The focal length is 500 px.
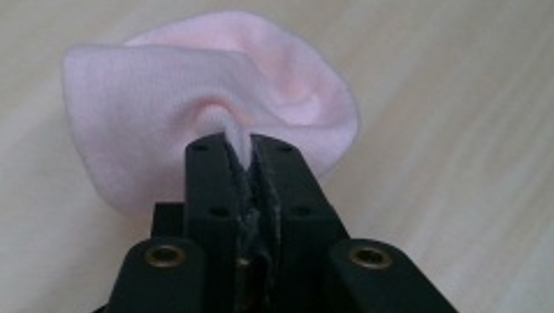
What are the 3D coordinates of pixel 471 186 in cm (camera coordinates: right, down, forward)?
(6.6, 1.0, 18.8)

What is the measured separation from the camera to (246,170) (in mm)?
112

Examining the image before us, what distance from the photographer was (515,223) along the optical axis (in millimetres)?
184

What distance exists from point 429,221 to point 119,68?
115 millimetres

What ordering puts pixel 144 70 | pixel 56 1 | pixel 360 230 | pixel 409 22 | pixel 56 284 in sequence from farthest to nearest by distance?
pixel 409 22, pixel 56 1, pixel 360 230, pixel 56 284, pixel 144 70

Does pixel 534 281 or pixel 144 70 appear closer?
pixel 144 70

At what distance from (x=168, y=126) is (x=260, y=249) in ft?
0.157

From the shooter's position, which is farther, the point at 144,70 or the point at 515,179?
the point at 515,179

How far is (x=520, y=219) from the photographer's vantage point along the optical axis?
18.6 centimetres

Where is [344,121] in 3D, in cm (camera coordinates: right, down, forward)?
(1.9, -1.0, 15.1)

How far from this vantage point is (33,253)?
15.0cm

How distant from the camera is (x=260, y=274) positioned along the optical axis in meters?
0.089

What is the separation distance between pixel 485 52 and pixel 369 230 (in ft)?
0.311

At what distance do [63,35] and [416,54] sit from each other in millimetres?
140

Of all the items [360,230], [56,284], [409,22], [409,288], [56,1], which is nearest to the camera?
[409,288]

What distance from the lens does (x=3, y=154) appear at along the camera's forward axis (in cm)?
16.2

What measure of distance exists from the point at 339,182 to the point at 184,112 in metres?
0.074

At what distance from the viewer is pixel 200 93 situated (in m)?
0.124

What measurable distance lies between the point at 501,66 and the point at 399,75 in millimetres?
42

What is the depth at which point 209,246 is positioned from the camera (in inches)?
3.13

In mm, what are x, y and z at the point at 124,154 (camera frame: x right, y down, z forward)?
(-40, -1, 126)

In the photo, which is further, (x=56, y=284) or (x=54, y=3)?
(x=54, y=3)

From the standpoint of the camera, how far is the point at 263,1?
8.25 inches
